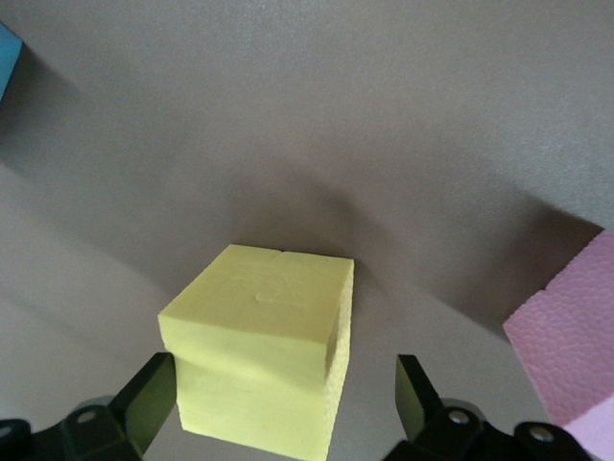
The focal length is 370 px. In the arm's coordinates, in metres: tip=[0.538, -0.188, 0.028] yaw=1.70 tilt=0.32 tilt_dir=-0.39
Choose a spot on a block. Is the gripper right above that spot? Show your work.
Block: pixel (254, 331)
Spot straight below the gripper: (286, 375)
Gap right in the image ≈ -0.004 m
Gap up in the image ≈ 0.042 m
Image right, in the arm's axes = (cos(yaw), sin(yaw)) = (cos(1.70), sin(1.70)) = (-0.129, 0.992)
Image up, in the arm's axes = (-sin(yaw), cos(yaw)) = (-0.992, -0.129)
Move = gap right × image right + gap up × image up = -0.004 × (-0.129, 0.992) + 0.042 × (-0.992, -0.129) = (-0.041, -0.009) m
New position = tip + move = (0.538, -0.188) + (-0.041, -0.009) = (0.497, -0.197) m
Distance to move = √((-0.041)² + (-0.009)²) = 0.042 m
Lined up (within 0.02 m)? 0.042 ≥ 0.02, so no
